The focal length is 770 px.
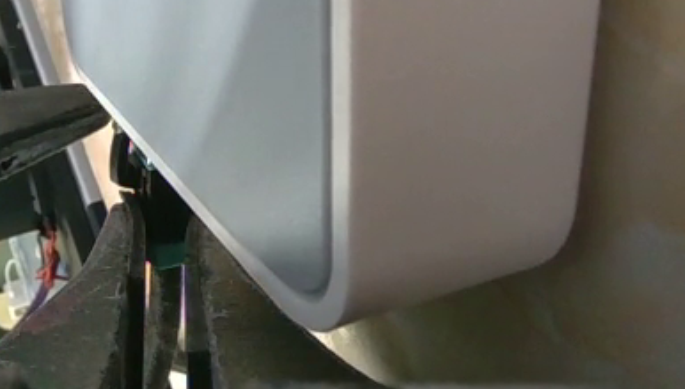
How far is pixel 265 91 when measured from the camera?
6.5 cm

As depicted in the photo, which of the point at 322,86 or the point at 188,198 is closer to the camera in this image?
the point at 322,86

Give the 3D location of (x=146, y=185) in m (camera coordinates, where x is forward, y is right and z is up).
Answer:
(0.131, -0.034, 0.001)

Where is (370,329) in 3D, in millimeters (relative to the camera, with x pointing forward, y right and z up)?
(122, 3, -20)

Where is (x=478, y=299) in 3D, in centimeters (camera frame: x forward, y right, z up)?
(9.5, 1.5, -1.2)

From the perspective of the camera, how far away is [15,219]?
36.8cm

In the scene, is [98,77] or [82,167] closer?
[98,77]

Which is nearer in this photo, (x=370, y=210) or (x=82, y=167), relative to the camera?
(x=370, y=210)

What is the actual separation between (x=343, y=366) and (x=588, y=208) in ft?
0.088

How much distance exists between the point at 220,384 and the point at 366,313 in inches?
0.58

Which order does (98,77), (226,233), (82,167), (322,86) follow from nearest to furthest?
(322,86) → (226,233) → (98,77) → (82,167)

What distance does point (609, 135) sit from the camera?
0.230 ft

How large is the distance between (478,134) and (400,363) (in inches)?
2.46

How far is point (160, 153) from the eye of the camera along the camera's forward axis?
9.5 cm

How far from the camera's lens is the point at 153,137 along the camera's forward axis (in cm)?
9.6

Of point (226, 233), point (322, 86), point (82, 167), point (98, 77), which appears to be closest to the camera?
point (322, 86)

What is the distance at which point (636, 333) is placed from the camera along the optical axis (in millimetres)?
75

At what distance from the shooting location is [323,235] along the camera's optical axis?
0.205 ft

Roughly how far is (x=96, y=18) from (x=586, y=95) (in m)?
0.073

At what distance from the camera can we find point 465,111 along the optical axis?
0.200 feet

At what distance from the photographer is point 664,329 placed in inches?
2.85

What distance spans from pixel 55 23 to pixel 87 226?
98mm

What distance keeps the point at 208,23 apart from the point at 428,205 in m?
0.028
